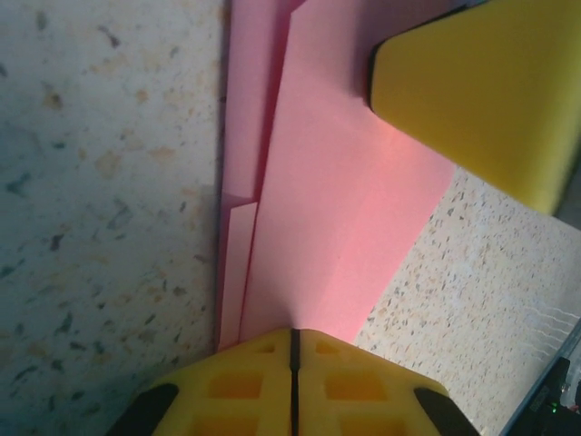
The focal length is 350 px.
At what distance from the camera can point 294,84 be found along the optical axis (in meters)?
0.070

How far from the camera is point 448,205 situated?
138 mm

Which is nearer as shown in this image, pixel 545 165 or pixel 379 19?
pixel 545 165

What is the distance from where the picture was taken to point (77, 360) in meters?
0.061

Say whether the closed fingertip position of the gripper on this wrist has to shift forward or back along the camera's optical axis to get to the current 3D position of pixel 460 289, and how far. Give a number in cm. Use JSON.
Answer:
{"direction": "forward", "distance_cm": 7.4}

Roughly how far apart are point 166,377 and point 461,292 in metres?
0.148

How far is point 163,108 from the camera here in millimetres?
60

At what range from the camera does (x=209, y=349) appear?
7.9 centimetres

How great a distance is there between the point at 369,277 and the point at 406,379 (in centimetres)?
4.7

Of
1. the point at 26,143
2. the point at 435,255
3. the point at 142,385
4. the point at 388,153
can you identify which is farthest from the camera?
the point at 435,255

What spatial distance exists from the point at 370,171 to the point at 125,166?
6.0 centimetres

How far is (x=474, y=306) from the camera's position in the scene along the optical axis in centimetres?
18.5

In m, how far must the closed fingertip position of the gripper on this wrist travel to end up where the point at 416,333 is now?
0.075

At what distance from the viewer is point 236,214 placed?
0.235 ft

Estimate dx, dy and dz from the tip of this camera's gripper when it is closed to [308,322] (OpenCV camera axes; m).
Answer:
(0.003, -0.006, 0.001)

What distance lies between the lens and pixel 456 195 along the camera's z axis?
0.140 m

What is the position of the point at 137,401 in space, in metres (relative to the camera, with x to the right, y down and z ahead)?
(-0.025, 0.030, 0.057)

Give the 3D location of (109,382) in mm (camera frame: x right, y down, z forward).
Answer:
(-34, 31, 65)

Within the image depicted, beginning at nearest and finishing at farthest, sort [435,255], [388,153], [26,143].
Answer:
[26,143] → [388,153] → [435,255]

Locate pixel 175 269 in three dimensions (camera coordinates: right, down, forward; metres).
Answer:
(-0.022, 0.010, 0.069)

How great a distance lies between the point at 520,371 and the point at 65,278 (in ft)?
1.186

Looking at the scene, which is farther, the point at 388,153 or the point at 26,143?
the point at 388,153

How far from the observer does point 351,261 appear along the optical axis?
100 mm

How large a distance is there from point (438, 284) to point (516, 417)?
294 millimetres

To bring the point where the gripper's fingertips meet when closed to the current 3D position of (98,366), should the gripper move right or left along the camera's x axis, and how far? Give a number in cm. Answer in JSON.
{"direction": "left", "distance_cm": 3.6}

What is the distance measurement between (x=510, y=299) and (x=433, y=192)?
15.3 centimetres

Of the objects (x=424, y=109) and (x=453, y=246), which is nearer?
(x=424, y=109)
